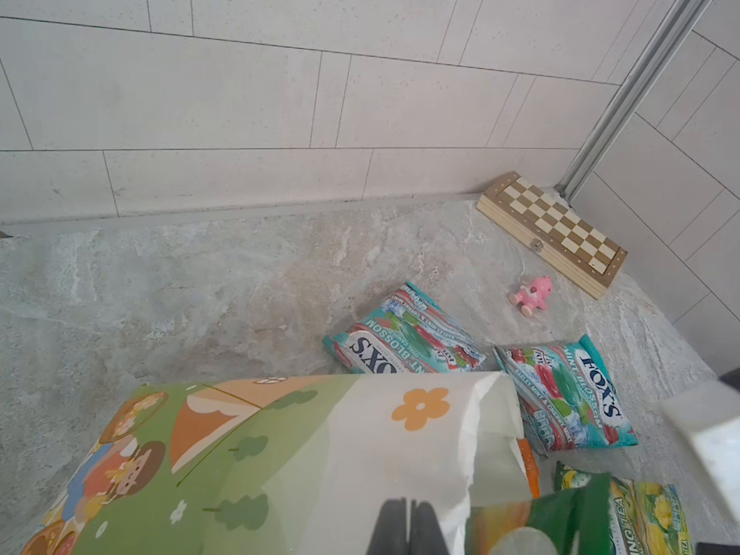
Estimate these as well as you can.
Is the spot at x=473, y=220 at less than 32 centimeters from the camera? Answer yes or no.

No

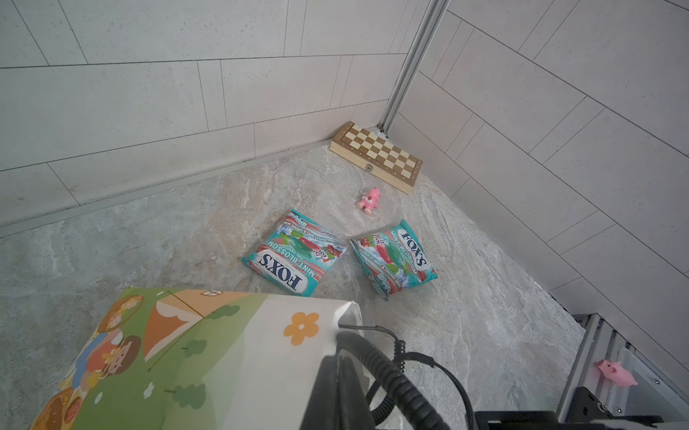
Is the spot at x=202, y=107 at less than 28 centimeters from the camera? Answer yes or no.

No

